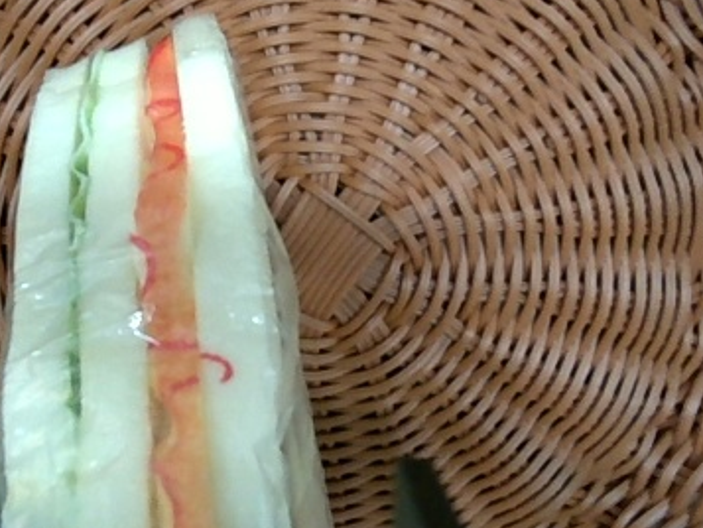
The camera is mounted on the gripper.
Sideways adjustment for the sandwich at column 150, row 424, in millimetres?
Answer:
7 left
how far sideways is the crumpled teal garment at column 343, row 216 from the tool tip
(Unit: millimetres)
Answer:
no crumpled teal garment in view
